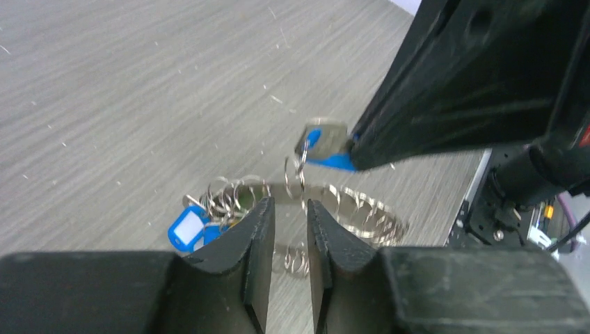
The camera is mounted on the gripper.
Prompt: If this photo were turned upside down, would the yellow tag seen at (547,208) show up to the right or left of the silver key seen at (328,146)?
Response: left

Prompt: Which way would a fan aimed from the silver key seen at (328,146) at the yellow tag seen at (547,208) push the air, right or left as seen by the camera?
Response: right

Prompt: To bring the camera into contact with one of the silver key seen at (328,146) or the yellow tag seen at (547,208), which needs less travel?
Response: the silver key

